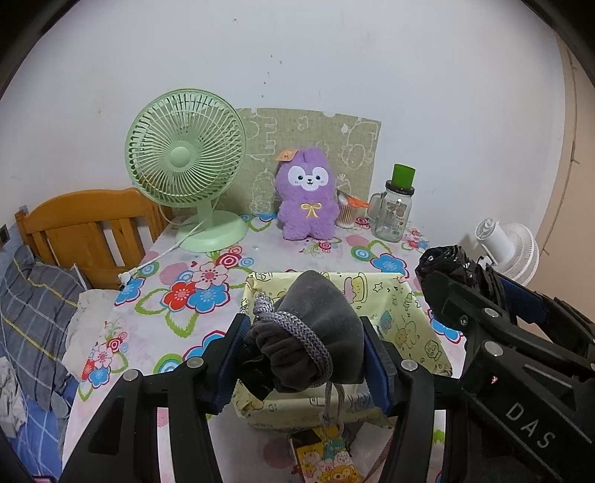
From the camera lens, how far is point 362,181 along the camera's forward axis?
0.581 m

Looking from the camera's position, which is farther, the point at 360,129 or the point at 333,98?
the point at 360,129

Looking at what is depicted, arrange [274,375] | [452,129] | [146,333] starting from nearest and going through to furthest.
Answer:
[274,375] → [146,333] → [452,129]

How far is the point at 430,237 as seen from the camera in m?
0.709

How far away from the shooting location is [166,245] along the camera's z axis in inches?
17.95

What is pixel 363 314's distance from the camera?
0.299 meters

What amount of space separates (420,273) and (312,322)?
6.7 centimetres

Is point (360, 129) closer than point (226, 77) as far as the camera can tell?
No

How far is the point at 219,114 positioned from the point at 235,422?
1.369 ft

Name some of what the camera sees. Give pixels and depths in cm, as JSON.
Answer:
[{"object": "plush", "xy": [308, 194], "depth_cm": 47.4}, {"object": "yellow fabric box", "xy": [419, 316], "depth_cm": 22.1}]

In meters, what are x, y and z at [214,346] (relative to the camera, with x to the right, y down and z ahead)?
(-0.035, 0.035, 0.083)

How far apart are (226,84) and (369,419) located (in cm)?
66.5

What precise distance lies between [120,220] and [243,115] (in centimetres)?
46.5

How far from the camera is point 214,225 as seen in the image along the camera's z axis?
49.7 cm

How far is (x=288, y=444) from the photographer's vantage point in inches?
7.16

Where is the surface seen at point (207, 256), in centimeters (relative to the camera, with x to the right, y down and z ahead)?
(-18.7, -0.7, 43.7)

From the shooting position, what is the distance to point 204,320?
1.015ft

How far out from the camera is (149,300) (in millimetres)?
325
